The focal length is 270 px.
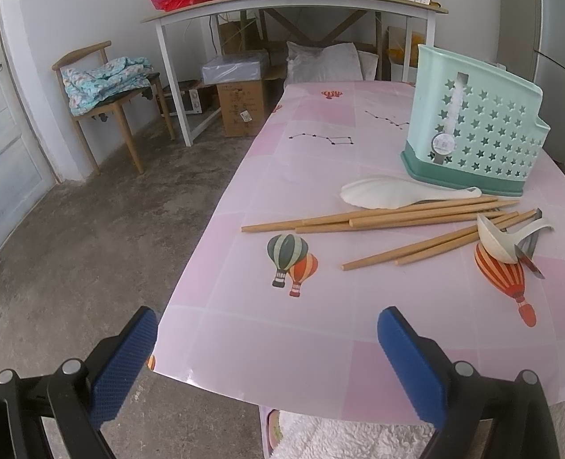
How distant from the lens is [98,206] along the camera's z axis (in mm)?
1060

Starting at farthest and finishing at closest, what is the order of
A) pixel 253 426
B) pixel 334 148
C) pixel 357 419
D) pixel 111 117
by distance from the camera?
pixel 111 117, pixel 253 426, pixel 334 148, pixel 357 419

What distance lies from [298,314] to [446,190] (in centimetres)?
20.9

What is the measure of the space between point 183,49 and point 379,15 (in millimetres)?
1460

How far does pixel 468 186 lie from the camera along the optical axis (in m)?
0.265

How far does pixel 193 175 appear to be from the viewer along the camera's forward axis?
1.159 meters

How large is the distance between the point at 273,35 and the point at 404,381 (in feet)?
7.091

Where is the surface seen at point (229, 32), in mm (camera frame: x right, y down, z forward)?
(-327, -1314, 1440)

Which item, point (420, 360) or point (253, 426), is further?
point (253, 426)

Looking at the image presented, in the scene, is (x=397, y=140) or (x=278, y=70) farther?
(x=278, y=70)

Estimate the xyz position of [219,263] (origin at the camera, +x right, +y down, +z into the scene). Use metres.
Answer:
(-0.050, 0.026, 0.209)

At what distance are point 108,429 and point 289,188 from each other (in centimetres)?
72.2

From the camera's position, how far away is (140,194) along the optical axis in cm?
109.0

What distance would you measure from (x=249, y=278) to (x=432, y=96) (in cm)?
23.8

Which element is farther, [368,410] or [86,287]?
[86,287]

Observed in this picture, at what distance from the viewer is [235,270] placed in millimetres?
202

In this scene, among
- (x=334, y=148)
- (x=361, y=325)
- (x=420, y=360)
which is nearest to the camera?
(x=420, y=360)

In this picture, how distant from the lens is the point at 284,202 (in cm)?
25.6

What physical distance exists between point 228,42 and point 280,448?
1954mm

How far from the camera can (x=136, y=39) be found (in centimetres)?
122.2

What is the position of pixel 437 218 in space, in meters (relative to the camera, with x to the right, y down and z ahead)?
(0.146, -0.011, 0.226)

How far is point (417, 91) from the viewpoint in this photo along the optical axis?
9.54 inches

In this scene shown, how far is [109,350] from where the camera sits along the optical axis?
66 millimetres
